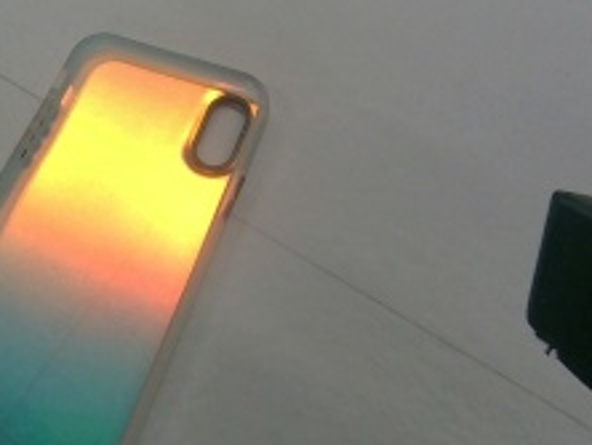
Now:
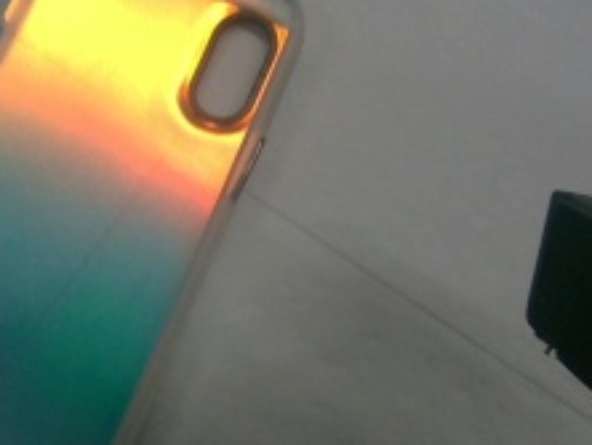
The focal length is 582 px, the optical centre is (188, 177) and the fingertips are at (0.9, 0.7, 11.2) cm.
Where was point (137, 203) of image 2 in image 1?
[154, 228]
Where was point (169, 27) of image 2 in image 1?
[175, 107]
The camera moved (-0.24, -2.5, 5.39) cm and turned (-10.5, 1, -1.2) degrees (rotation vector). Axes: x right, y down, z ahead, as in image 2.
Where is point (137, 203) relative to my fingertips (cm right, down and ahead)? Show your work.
Match in image 1: (154, 228)
Lens distortion: small
Corrected for the turn = (154, 228) rotated by (10.5, -1, 1.2) degrees = (144, 120)
Shift in y = 120 - 203 = -83 px
Pixels from centre = 120 - 177 = -57 px
Depth = (focal length * move down - pixels from centre * move ahead) / shift = (582 * (-2.5) - (-57) * 5.39) / (-83) = (-1455 - (-307.23)) / (-83) = -1147.77 / (-83) = 13.8 cm
Right of the camera = (x - centre x) * depth / focal length = (137 - 188) * 13.8 / 582 = -1.2 cm
Down from the camera = (y - centre y) * depth / focal length = (203 - 177) * 13.8 / 582 = 0.6 cm
From the fingertips = (right, down, depth) - fingertips = (-1.2, 0.6, 13.8) - (0.9, 0.7, 11.2) = (-2.1, -0.1, 2.6) cm
Between the fingers? no
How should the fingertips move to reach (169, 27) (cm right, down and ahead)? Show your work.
Match in image 1: (175, 107)
Lens distortion: small
Corrected for the turn = (175, 107) rotated by (10.5, -1, 1.2) degrees = (167, -5)
Shift in y = -5 - 27 = -32 px
Pixels from centre = -5 - 177 = -182 px
Depth = (focal length * move down - pixels from centre * move ahead) / shift = (582 * (-2.5) - (-182) * 5.39) / (-32) = (-1455 - (-980.98)) / (-32) = -474.02 / (-32) = 14.8 cm
Right of the camera = (x - centre x) * depth / focal length = (169 - 188) * 14.8 / 582 = -0.5 cm
Down from the camera = (y - centre y) * depth / focal length = (27 - 177) * 14.8 / 582 = -3.8 cm
From the fingertips = (right, down, depth) - fingertips = (-0.5, -3.8, 14.8) - (0.9, 0.7, 11.2) = (-1.4, -4.5, 3.6) cm
Between the fingers? no
